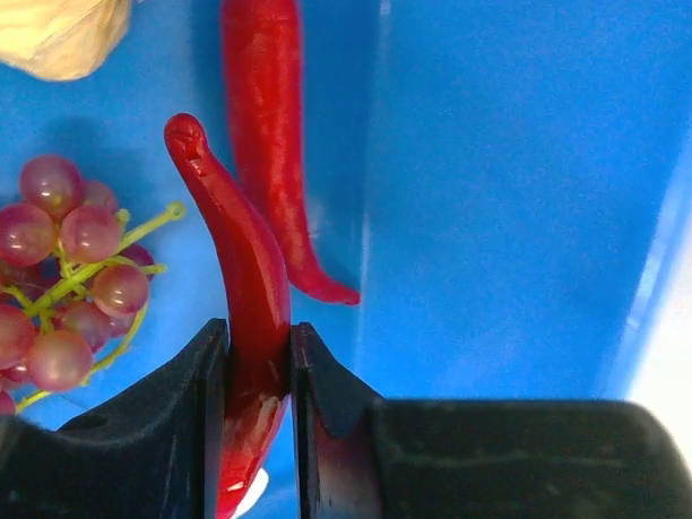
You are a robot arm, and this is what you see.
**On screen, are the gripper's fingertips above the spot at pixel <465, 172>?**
No.

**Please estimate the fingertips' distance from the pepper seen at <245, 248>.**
That's about 34 millimeters.

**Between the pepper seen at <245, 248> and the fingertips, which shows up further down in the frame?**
The fingertips are further down in the frame.

